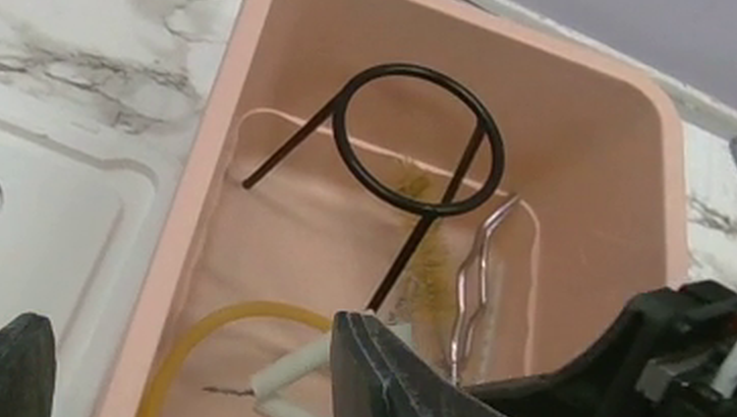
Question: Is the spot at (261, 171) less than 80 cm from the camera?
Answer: yes

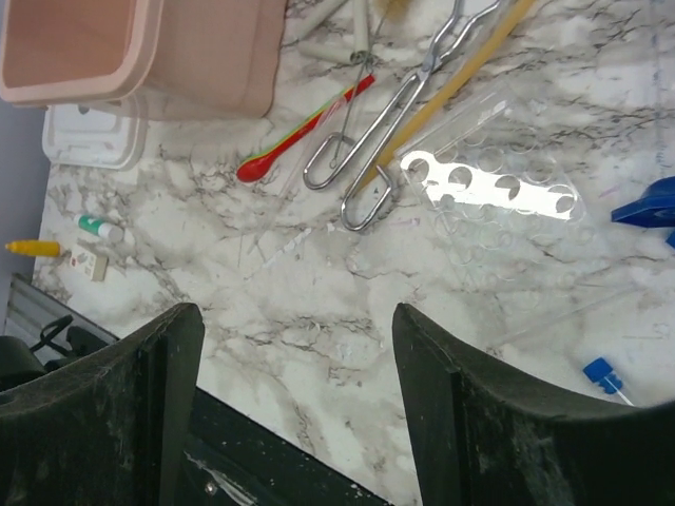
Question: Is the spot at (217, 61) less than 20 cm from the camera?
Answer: no

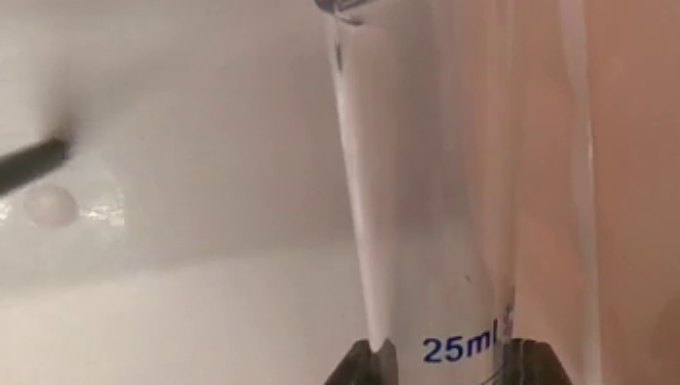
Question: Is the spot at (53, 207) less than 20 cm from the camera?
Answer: yes

